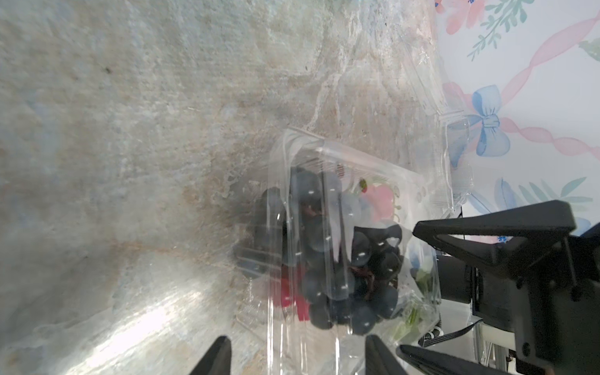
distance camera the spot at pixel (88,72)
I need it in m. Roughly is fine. Roughly 0.12 m.
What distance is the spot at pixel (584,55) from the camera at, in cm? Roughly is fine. It's 47 cm away.
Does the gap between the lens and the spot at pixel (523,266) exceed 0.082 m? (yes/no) yes
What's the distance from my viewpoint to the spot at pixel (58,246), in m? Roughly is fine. The spot at pixel (58,246) sits about 0.11 m away.
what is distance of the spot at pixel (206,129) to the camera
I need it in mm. 163 mm, roughly.
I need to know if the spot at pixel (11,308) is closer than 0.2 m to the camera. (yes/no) yes
